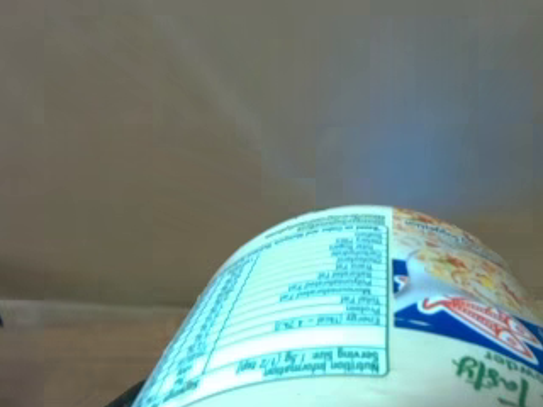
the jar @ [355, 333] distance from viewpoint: 65 mm
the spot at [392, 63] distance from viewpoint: 291 mm
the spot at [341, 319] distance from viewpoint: 68 mm
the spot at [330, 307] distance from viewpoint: 71 mm
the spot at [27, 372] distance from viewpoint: 714 mm
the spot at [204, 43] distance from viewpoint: 323 mm
